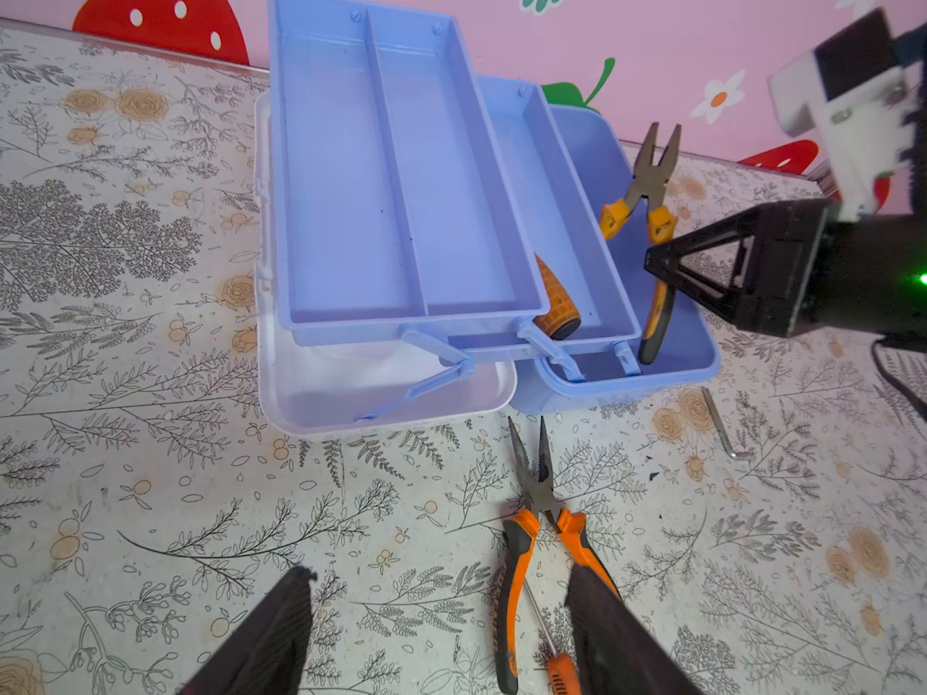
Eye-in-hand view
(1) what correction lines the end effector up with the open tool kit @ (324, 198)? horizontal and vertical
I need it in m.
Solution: 0.061 to the left; 0.068 up
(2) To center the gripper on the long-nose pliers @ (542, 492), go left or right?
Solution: right
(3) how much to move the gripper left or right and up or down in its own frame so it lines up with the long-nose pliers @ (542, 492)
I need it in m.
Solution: 0.073 to the right; 0.113 down
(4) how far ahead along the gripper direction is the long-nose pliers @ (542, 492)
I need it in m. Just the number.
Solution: 0.147
